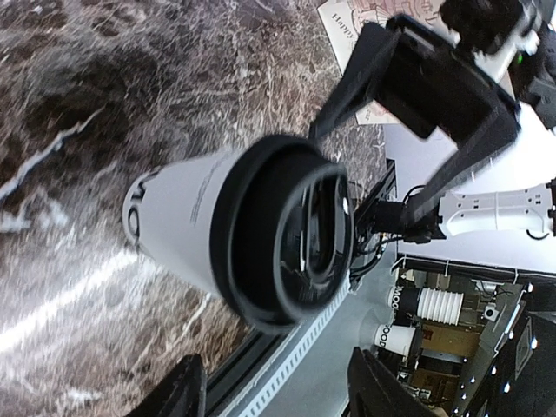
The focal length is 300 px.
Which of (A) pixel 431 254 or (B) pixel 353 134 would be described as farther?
(A) pixel 431 254

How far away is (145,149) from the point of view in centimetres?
18.5

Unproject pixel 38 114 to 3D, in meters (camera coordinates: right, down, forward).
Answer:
(-0.128, -0.052, 0.124)

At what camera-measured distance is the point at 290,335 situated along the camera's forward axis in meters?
0.356

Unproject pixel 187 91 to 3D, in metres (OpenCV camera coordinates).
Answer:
(-0.062, -0.088, 0.206)

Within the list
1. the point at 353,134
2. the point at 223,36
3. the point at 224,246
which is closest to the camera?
the point at 224,246

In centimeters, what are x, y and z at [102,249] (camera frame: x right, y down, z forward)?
(-10.5, 2.5, 16.6)

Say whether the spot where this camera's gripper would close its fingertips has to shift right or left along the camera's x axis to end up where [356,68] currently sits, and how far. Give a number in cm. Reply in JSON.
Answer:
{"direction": "right", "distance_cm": 4.4}

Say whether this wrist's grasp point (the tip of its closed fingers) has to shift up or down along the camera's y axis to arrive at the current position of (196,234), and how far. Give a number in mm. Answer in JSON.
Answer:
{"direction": "up", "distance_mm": 44}

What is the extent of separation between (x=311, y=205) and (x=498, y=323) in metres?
0.878

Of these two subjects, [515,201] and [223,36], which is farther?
[515,201]

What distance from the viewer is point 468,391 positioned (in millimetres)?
2894

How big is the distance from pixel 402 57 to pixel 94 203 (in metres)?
0.214

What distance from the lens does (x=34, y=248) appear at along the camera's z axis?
0.425 ft

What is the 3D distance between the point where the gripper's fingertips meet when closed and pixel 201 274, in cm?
4.8

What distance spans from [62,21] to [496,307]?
1086 millimetres

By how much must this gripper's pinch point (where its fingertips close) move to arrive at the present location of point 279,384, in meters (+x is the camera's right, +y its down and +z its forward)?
(0.009, 0.175, 0.253)

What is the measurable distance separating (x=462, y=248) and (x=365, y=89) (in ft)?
2.296

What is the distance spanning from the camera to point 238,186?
10.3 centimetres

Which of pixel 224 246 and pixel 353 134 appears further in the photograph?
pixel 353 134

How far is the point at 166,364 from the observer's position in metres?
0.209

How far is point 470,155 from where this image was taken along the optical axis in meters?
0.128

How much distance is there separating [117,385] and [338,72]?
461mm

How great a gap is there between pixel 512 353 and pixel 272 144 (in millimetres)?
4177

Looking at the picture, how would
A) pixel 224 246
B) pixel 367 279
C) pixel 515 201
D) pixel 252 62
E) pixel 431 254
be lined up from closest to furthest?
1. pixel 224 246
2. pixel 252 62
3. pixel 515 201
4. pixel 367 279
5. pixel 431 254

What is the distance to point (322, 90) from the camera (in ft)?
1.218

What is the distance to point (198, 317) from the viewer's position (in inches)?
9.26
